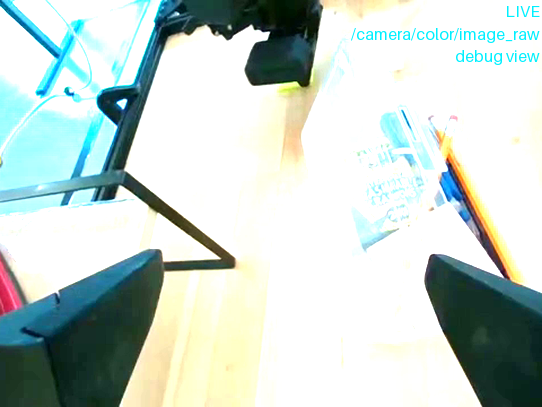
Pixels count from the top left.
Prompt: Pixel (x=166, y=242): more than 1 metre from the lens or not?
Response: No

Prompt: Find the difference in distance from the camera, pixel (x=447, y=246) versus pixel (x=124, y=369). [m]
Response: 0.213 metres

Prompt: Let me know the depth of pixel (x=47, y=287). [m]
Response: 0.264 metres

